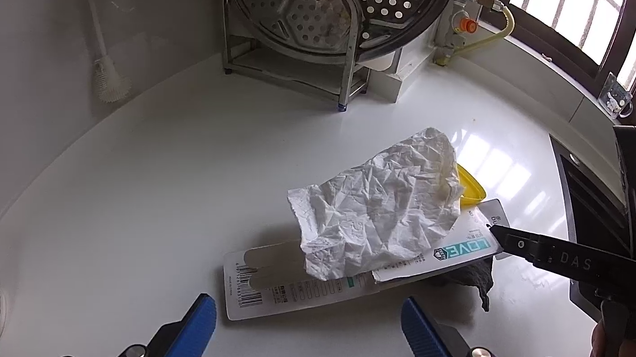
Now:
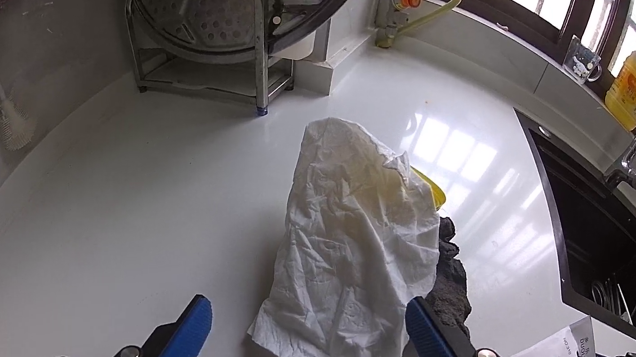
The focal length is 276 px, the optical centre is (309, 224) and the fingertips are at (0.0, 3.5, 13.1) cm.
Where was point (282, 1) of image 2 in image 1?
[370, 20]
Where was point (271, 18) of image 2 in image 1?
[361, 33]
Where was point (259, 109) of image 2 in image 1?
[340, 106]
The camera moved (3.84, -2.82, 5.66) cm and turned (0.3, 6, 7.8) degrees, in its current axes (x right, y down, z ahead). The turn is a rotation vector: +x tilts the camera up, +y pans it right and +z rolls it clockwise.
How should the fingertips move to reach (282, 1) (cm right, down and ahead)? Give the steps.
Match in image 1: (370, 20)
Lens distortion: too large to triangulate
Depth by eye ≈ 19.3 cm
Right of the camera ≈ -2.5 cm
Down from the camera ≈ -20.7 cm
Offset = (right, down, depth) − fingertips = (-2.5, -20.7, 19.3) − (0.0, 3.5, 13.1) = (-2.5, -24.2, 6.2) cm
Between the fingers? no
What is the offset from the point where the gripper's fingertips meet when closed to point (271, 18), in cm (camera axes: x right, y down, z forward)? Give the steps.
Match in image 1: (361, 33)
Lens distortion: too large to triangulate
Depth by eye ≈ 20.7 cm
Right of the camera ≈ -3.6 cm
Down from the camera ≈ -19.7 cm
Offset = (right, down, depth) − fingertips = (-3.6, -19.7, 20.7) − (0.0, 3.5, 13.1) = (-3.6, -23.2, 7.6) cm
Between the fingers? no
